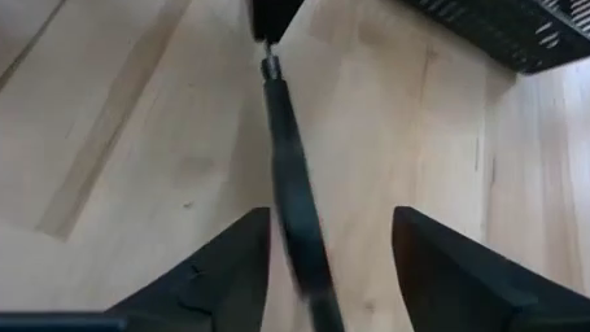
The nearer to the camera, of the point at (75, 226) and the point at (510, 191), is the point at (75, 226).
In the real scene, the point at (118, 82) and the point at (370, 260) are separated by thirteen centimetres, point to point.
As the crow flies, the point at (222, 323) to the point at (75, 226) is ten centimetres.
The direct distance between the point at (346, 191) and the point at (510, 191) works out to eleven centimetres.
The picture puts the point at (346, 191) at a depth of nineteen centimetres.
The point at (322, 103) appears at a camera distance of twenty centimetres.
